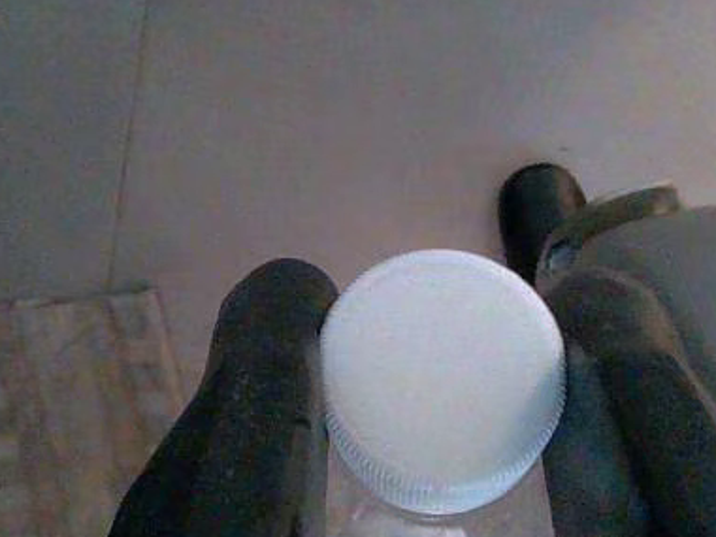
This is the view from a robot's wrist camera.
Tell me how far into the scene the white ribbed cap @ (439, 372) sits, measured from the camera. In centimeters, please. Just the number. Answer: 8.5
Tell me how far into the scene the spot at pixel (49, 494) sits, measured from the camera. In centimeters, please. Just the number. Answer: 71.0
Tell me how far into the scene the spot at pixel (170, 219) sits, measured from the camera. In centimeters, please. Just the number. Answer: 66.1
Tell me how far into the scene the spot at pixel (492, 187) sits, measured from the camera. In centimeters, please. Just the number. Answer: 61.2
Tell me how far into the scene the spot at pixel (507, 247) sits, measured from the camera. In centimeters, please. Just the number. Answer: 60.9
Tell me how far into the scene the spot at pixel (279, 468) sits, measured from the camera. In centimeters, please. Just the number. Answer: 6.3
